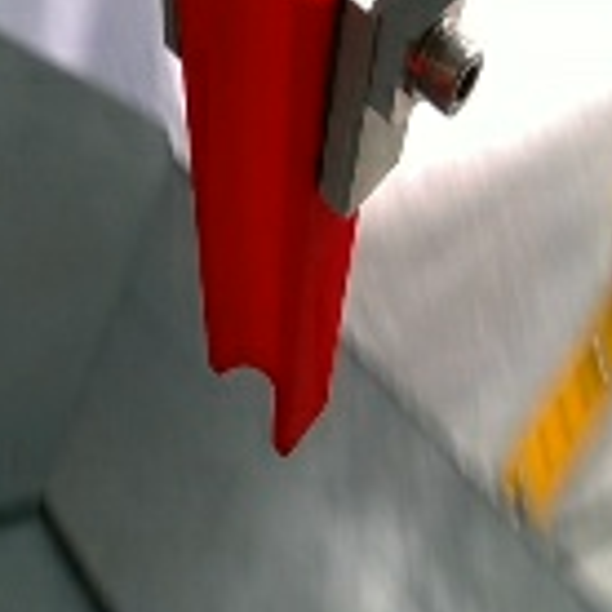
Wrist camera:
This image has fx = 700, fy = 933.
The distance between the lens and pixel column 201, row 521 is 40.1 cm.
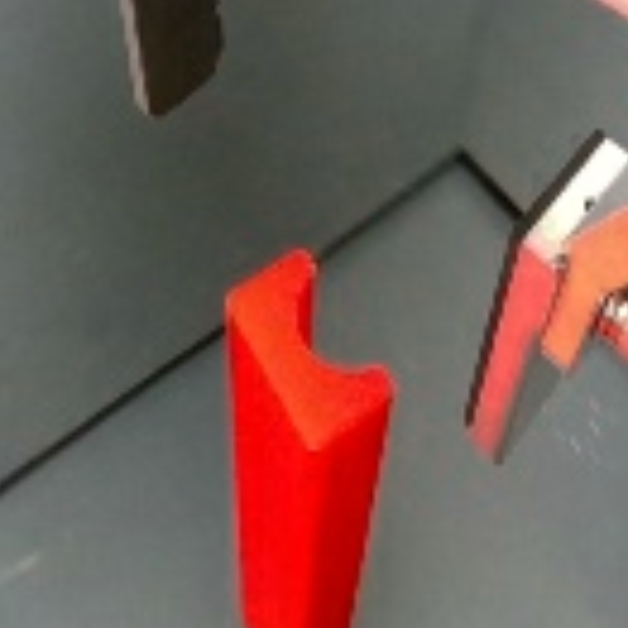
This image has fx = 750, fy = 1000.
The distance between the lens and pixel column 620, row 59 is 37.6 cm.
